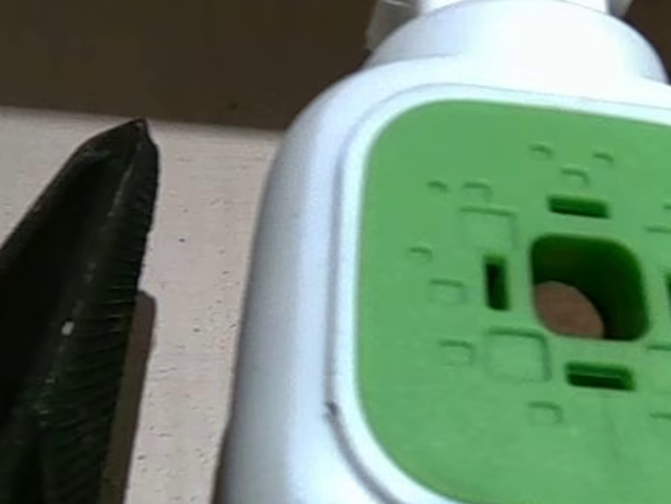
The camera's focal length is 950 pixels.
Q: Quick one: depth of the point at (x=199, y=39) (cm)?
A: Roughly 19.1 cm from the viewpoint.
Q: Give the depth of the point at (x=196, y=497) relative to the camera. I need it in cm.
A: Somewhere near 14.4 cm.
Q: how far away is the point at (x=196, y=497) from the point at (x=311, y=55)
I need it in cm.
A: Roughly 9.1 cm in a straight line.
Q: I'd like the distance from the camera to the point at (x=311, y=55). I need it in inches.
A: Maybe 7.5 in.
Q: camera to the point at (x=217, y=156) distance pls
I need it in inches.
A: Somewhere near 6.9 in.
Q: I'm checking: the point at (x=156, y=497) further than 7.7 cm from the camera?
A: yes
